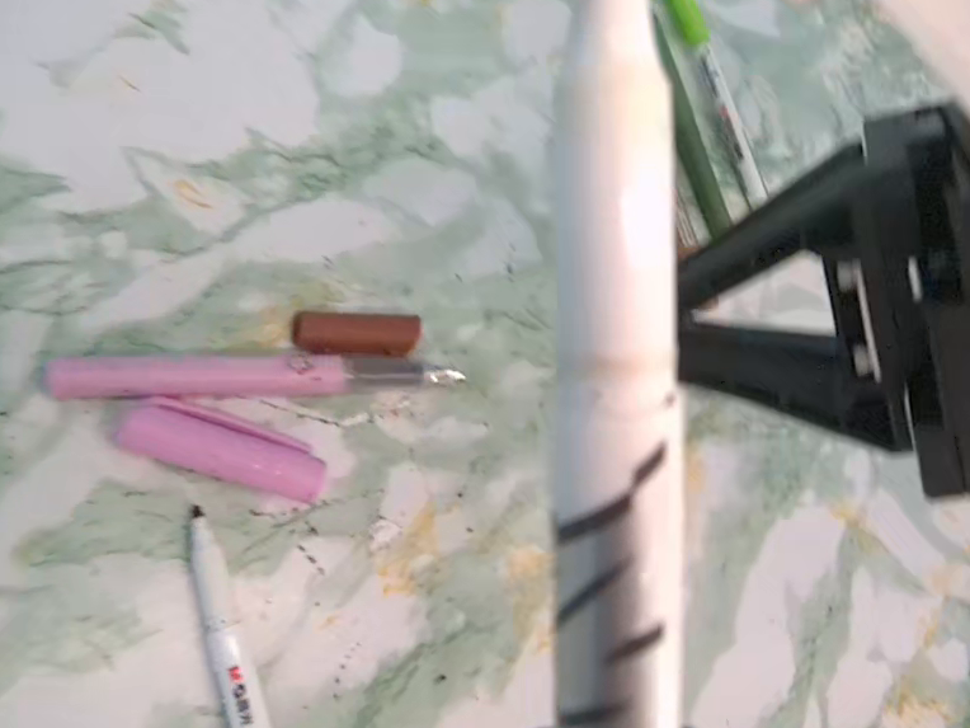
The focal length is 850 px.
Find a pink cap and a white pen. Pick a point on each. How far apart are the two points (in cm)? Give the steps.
Pink cap: pixel (170, 431), depth: about 23.9 cm
White pen: pixel (239, 685), depth: about 23.1 cm
Offset across the image: about 6.7 cm
Depth offset = 23.9 - 23.1 = 0.8 cm
Straight-line distance = sqrt(offset across the image^2 + depth offset^2) = sqrt(6.7^2 + 0.8^2) = 6.7 cm
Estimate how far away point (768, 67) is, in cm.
49.8
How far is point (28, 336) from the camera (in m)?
0.24
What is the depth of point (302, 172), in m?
0.30
